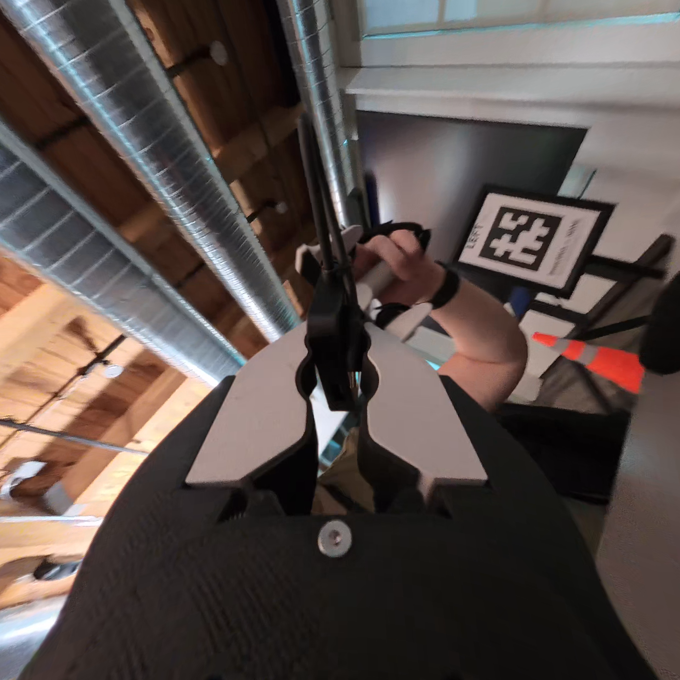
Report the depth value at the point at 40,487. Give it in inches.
~95.6in
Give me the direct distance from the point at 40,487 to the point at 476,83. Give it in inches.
~184.8in
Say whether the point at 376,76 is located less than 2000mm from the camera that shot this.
nope
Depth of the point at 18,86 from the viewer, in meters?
~1.509m
